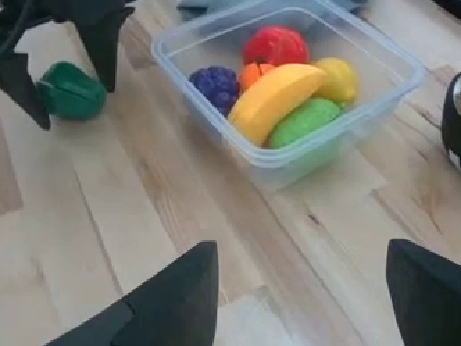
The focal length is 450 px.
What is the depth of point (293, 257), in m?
0.324
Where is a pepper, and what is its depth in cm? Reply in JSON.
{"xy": [72, 92], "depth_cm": 38.3}
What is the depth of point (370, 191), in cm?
36.2
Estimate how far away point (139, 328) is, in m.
0.064
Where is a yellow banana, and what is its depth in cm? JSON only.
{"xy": [281, 93], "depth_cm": 33.2}
